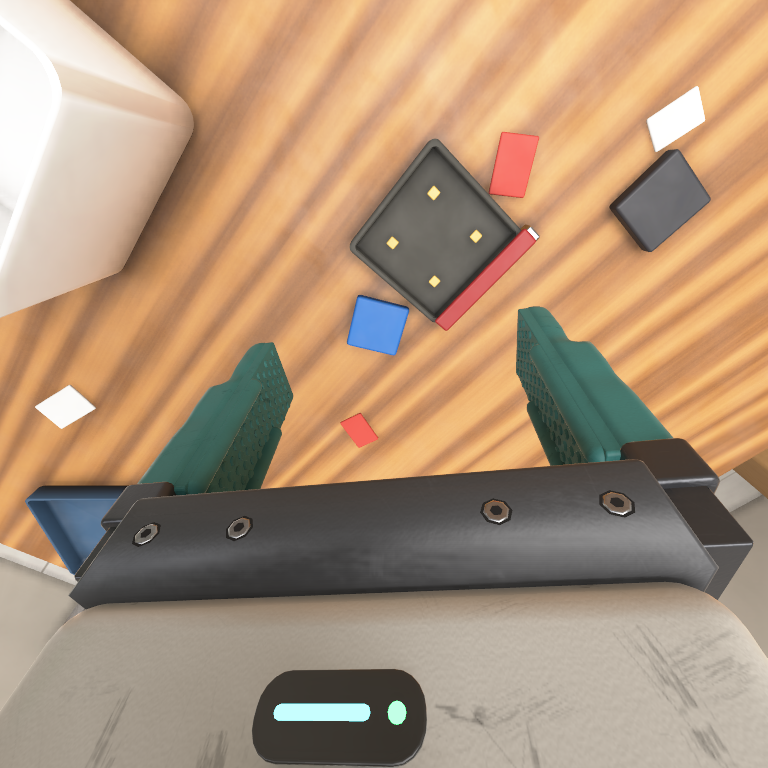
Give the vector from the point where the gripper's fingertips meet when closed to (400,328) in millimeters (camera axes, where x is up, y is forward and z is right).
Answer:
(41, 202, 11)

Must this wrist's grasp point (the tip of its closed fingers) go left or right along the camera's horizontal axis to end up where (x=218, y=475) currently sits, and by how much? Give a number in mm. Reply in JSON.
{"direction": "left", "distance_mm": 50}

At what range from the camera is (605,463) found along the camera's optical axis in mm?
63

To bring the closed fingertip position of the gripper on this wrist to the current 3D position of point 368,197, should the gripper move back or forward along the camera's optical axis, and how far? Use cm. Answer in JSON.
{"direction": "forward", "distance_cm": 15.6}

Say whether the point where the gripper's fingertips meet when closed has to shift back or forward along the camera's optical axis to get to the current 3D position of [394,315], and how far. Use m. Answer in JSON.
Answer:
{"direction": "forward", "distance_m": 0.195}

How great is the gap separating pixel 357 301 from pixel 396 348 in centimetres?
5.9

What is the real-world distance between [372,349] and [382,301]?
4.8cm

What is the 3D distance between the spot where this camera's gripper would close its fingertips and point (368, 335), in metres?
0.209

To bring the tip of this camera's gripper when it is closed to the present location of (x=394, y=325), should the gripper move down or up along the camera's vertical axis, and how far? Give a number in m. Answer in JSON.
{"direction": "up", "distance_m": 0.044}

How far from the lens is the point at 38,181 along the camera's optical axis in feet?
0.597

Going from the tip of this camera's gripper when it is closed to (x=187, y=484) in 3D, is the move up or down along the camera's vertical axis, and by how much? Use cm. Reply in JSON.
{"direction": "down", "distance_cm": 3.6}

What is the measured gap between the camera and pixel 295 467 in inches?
17.73

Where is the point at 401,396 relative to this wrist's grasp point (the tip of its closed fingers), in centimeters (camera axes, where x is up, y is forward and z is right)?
(-2.5, 25.0, 1.4)

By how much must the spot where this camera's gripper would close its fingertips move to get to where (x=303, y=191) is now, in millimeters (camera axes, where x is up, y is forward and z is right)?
(146, 153, -70)

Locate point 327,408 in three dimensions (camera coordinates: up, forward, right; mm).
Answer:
(-27, 410, -62)

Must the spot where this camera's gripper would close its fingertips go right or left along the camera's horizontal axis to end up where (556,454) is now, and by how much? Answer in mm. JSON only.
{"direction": "right", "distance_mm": 45}

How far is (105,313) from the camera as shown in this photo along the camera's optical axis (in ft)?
1.164

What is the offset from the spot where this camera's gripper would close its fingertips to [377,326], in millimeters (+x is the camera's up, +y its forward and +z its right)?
(43, 200, -11)

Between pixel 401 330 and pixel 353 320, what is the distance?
46mm

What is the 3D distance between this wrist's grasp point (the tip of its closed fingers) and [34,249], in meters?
0.220
